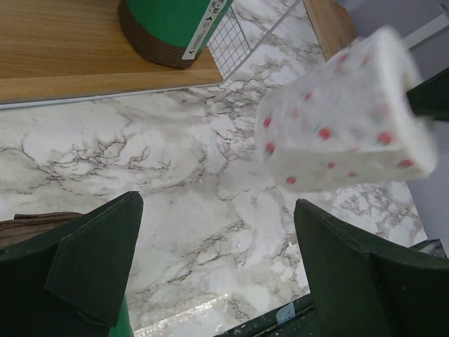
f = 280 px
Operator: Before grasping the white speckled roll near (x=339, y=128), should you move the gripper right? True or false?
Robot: true
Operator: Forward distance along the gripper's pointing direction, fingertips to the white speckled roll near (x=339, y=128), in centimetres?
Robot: 6.3cm
